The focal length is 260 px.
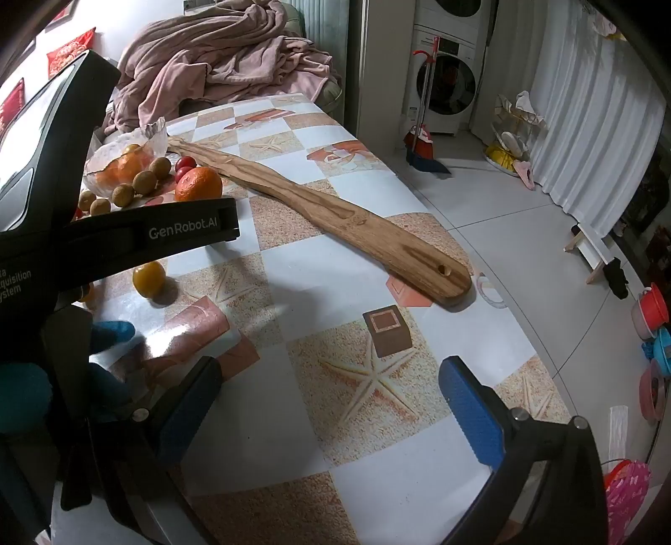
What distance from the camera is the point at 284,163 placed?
0.221 m

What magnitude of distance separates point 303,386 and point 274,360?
0.019 metres

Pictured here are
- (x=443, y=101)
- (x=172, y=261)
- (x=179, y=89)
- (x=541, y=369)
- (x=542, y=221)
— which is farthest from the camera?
(x=443, y=101)

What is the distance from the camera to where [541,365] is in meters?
0.105

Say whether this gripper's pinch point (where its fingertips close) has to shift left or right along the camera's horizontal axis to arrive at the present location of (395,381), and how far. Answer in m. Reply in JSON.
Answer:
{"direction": "right", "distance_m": 0.029}

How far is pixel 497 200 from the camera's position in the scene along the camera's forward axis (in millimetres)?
1179

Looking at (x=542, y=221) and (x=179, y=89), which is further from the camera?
(x=542, y=221)

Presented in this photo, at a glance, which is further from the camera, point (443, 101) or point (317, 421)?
point (443, 101)

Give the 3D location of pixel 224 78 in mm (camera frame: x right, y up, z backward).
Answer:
(-325, 645, -557)

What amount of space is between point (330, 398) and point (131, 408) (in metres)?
0.105

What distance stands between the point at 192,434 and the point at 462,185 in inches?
60.54

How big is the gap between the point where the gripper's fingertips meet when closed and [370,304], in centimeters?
3.4

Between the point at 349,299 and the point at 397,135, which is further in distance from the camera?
the point at 397,135

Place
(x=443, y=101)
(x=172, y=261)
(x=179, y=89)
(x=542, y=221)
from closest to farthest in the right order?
1. (x=172, y=261)
2. (x=179, y=89)
3. (x=542, y=221)
4. (x=443, y=101)

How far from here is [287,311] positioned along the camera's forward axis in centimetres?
13.1

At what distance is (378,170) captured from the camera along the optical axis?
21.0cm

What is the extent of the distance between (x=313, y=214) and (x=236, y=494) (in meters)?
0.159

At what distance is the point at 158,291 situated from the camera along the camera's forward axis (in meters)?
0.136

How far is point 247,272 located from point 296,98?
38.9cm

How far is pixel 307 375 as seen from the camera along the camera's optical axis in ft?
0.367

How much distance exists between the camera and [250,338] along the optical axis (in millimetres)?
122

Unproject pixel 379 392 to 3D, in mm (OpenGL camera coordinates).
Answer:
(22, -47, -107)

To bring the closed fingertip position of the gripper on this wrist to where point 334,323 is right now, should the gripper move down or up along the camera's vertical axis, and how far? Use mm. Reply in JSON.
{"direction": "up", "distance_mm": 18}

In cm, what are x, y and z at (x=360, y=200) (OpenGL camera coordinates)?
(2.3, 6.4, -18.3)

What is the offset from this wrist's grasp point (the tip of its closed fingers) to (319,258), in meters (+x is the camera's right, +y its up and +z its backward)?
(-0.007, 0.053, -0.023)

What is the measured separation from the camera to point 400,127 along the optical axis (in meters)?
1.294

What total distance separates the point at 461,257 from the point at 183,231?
0.157 metres
